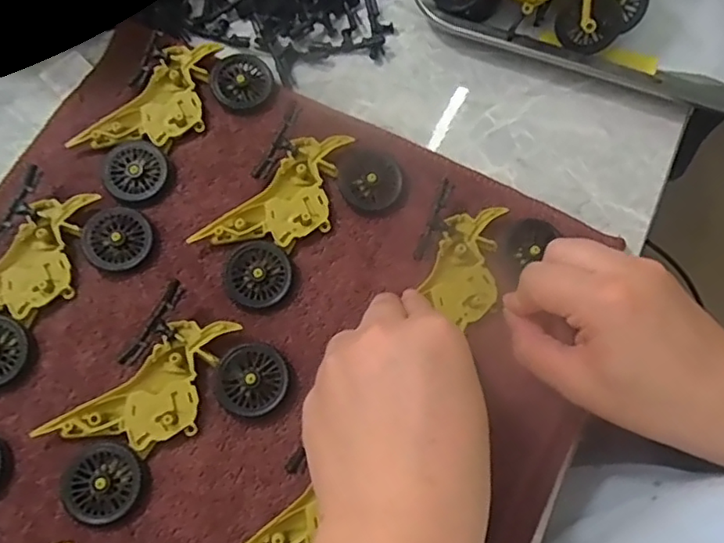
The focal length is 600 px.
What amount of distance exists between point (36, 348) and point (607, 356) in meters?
0.28

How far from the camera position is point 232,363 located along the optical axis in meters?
0.30

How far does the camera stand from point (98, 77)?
0.38 meters

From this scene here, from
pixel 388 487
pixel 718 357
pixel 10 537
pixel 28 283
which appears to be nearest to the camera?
pixel 388 487

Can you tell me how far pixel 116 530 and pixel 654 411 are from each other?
0.820 feet

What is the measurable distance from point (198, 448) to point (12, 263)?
0.14 metres

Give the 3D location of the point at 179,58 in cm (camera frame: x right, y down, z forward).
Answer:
(-11.2, -13.1, 36.7)

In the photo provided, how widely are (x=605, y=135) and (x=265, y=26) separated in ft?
0.75

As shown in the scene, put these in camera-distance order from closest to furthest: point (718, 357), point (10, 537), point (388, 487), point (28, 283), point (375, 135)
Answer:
1. point (388, 487)
2. point (718, 357)
3. point (10, 537)
4. point (28, 283)
5. point (375, 135)

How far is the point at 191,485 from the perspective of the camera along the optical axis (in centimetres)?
29.4

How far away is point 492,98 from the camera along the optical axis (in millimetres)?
381

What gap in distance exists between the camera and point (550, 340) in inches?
11.27

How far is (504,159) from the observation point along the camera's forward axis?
0.37 meters

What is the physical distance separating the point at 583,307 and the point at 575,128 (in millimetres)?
164

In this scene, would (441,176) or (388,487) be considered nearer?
(388,487)

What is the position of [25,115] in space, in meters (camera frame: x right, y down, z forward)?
(-0.211, -0.098, 0.375)

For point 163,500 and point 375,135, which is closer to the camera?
point 163,500

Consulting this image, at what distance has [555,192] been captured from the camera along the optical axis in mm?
359

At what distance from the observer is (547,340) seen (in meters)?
0.29

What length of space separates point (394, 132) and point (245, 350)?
16.3 cm

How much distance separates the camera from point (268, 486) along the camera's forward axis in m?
0.29

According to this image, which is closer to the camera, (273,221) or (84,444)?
(84,444)

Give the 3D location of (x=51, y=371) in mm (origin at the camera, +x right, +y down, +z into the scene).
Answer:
(-162, 52, 311)
